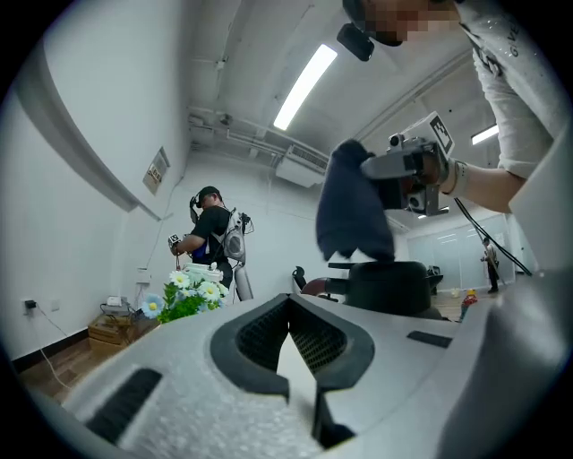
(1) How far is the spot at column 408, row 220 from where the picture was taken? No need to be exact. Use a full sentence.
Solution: The range from the camera to the spot at column 408, row 220 is 4.5 m.
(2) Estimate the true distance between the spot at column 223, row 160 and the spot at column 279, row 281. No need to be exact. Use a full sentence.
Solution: Going straight from the spot at column 223, row 160 to the spot at column 279, row 281 covers 2.7 m.
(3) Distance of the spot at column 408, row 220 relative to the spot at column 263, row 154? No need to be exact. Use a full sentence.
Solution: In the real scene, the spot at column 263, row 154 and the spot at column 408, row 220 are separated by 6.0 m, point to point.
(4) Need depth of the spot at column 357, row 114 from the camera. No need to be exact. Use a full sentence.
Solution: In this image, the depth of the spot at column 357, row 114 is roughly 1.7 m.
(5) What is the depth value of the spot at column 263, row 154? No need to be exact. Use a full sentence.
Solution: The camera is separated from the spot at column 263, row 154 by 2.9 m.
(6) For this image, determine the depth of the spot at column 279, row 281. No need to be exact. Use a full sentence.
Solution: Looking through the camera, the spot at column 279, row 281 is about 2.5 m away.
